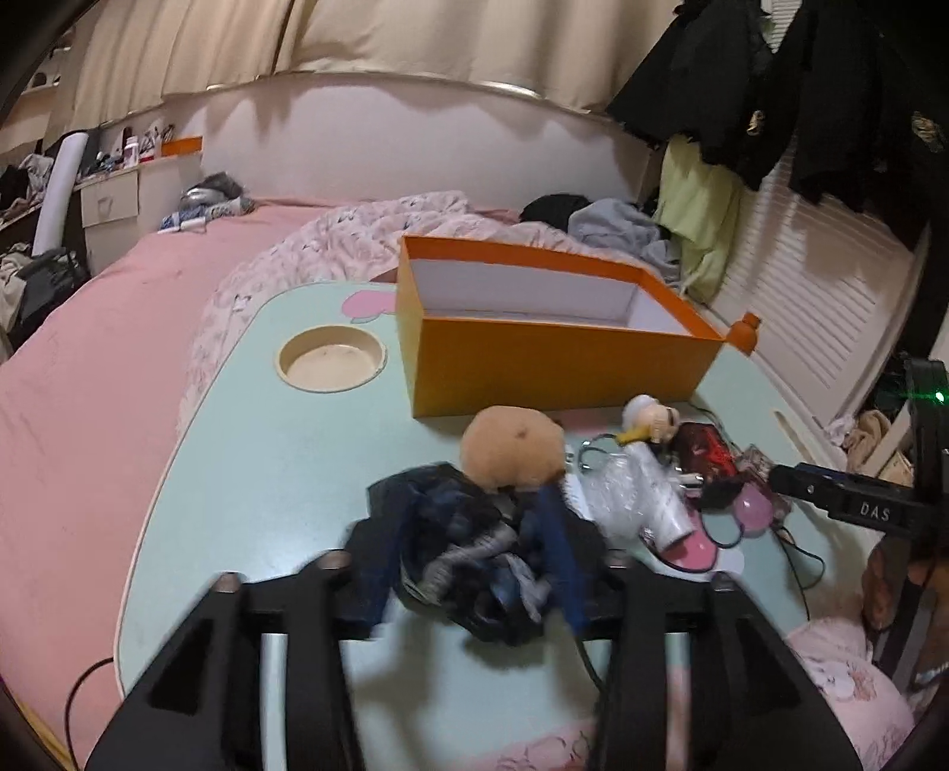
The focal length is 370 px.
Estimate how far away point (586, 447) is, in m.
0.22
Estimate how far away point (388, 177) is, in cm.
121.5
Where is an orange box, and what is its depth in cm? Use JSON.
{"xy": [552, 356], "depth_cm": 20.7}
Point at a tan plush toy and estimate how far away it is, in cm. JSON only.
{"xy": [513, 448], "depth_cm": 16.2}
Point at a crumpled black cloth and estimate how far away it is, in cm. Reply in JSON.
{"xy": [469, 552], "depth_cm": 10.9}
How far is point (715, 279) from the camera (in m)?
0.85
